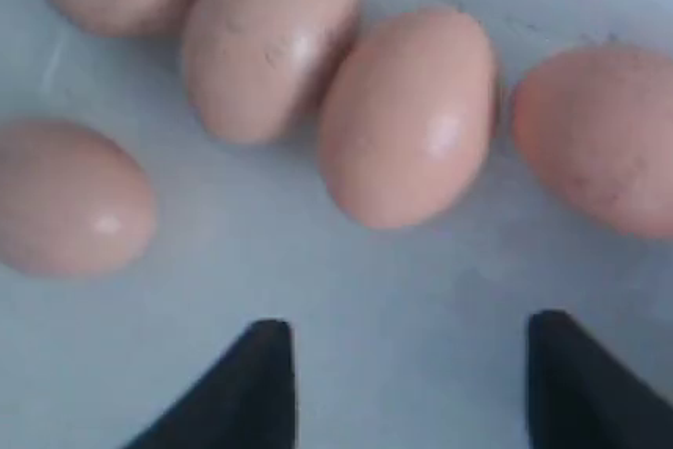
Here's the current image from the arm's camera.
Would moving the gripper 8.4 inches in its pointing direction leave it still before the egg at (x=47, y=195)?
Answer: No
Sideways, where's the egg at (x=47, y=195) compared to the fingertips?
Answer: 9.3 centimetres left to line up with the egg at (x=47, y=195).
